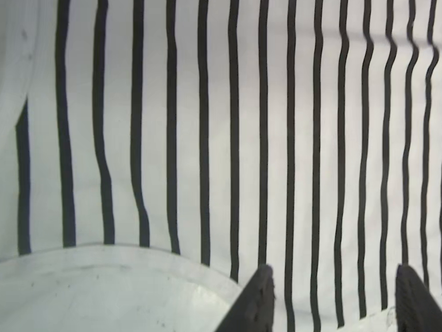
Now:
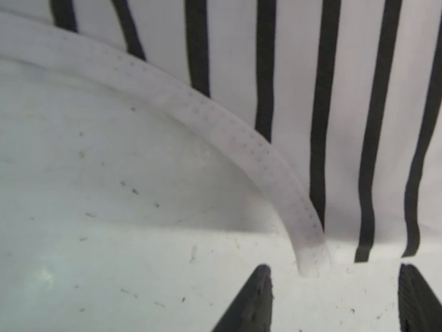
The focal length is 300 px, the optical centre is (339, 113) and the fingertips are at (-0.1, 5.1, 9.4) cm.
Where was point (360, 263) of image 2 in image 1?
out of view
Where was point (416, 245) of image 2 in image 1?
[319, 328]
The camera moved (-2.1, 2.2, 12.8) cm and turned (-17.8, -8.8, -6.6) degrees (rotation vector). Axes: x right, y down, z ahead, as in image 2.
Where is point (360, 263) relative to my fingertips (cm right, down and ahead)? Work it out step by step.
Match in image 1: out of view, so can't triangulate
Depth ≈ 12.2 cm
Right of the camera ≈ 0.9 cm
Down from the camera ≈ 5.7 cm
From the fingertips = (right, down, depth) - fingertips = (0.9, 5.7, 12.2) - (-0.1, 5.1, 9.4) = (1.0, 0.6, 2.8) cm
Would the fingertips close on that exact spot? no
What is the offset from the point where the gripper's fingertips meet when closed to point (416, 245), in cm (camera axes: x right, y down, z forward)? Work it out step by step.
Match in image 1: (319, 328)
Lens distortion: small
Without the rotation = (319, 328) rotated by (17.8, 8.8, 6.6) degrees = (349, 209)
Parallax in x = 349 - 416 = -67 px
Pixels from centre = 349 - 339 = 10 px
Depth = (focal length · move right - pixels from centre · move ahead) / parallax = (300 · (-2.1) - 10 · 12.8) / (-67) = (-630 - 128) / (-67) = -758 / (-67) = 11.3 cm
Right of the camera ≈ 2.9 cm
Down from the camera ≈ 4.7 cm
From the fingertips = (right, down, depth) - fingertips = (2.9, 4.7, 11.3) - (-0.1, 5.1, 9.4) = (3.0, -0.4, 1.9) cm
Would the fingertips close on that exact spot? no
